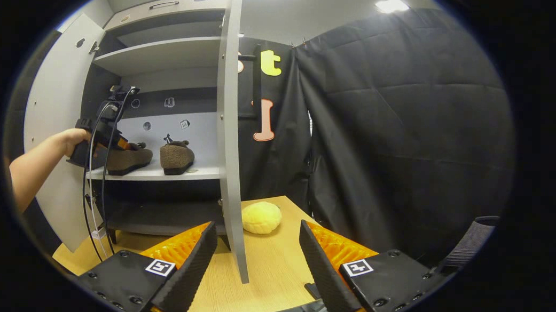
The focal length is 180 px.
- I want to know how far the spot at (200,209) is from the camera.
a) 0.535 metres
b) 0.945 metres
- a) 0.535 metres
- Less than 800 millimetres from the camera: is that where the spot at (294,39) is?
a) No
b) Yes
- a) No
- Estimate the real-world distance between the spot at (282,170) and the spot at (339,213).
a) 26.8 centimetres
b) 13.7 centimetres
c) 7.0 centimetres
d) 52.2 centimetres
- d) 52.2 centimetres
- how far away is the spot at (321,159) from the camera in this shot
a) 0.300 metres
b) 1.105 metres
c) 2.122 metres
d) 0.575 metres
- b) 1.105 metres
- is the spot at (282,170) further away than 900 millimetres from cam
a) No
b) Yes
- b) Yes
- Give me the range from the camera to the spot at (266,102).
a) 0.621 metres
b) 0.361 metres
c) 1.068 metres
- c) 1.068 metres
